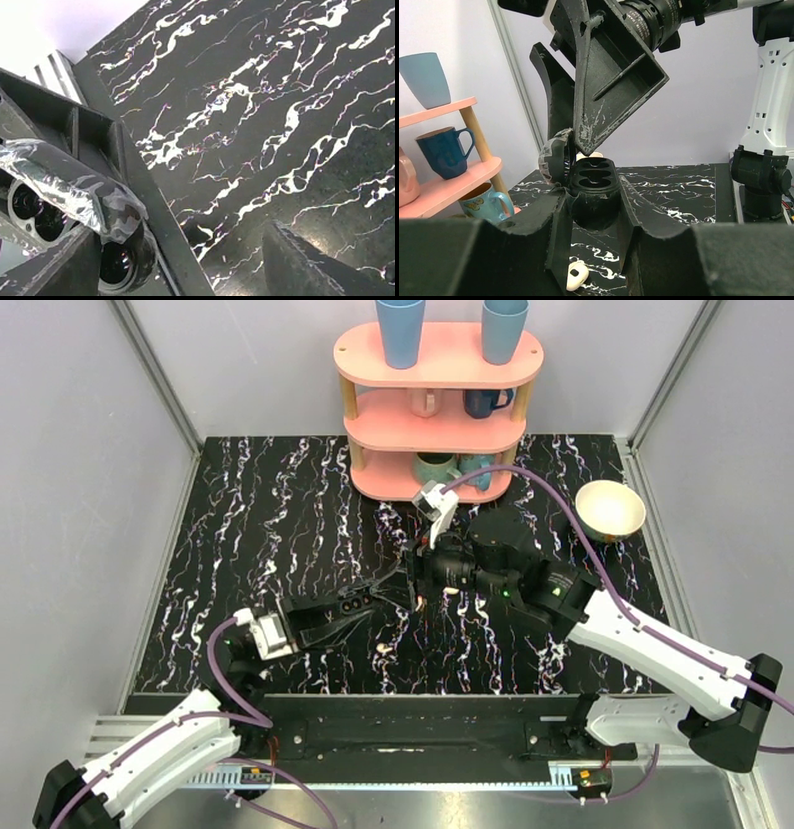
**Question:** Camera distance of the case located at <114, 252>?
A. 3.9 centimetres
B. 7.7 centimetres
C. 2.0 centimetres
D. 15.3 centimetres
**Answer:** D

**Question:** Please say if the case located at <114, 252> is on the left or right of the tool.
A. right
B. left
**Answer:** B

